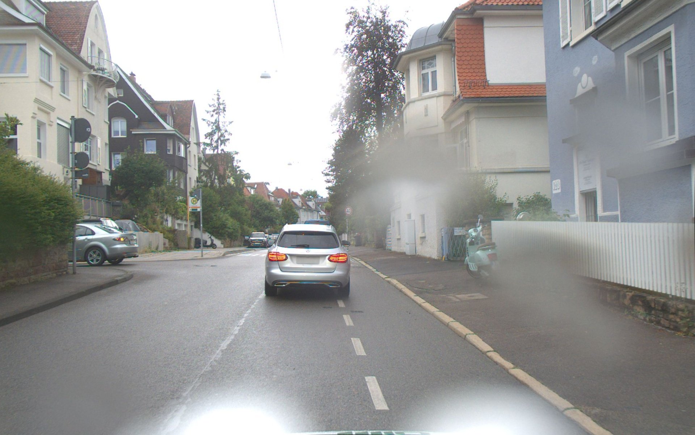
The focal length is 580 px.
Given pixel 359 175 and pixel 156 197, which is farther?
pixel 156 197

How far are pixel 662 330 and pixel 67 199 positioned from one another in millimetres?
12517

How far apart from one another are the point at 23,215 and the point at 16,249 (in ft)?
2.34

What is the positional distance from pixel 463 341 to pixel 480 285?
17.8ft

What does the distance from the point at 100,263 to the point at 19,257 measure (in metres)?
7.74

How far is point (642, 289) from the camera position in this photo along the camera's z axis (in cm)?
828

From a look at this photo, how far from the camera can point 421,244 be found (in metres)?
23.8

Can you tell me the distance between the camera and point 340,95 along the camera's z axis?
3679 cm

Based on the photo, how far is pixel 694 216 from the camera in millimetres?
8357

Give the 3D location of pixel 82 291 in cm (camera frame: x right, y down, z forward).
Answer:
(-535, 146, 1156)

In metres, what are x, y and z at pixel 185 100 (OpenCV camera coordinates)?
(-20.04, -12.83, 69.78)

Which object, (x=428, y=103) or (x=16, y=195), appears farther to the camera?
(x=428, y=103)

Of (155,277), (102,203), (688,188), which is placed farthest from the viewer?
(102,203)

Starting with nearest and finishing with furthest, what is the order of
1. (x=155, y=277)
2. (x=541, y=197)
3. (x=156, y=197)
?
1. (x=155, y=277)
2. (x=541, y=197)
3. (x=156, y=197)

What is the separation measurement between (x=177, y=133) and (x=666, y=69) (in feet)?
184

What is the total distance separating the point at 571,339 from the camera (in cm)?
728

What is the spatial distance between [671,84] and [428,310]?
17.3 ft

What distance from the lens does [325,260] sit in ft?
36.9

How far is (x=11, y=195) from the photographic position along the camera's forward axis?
435 inches

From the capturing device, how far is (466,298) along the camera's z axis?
1109cm

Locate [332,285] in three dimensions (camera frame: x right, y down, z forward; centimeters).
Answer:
(-40, 131, 1122)

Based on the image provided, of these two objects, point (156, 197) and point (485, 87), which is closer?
point (485, 87)

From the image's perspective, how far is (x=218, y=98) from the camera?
65834 millimetres
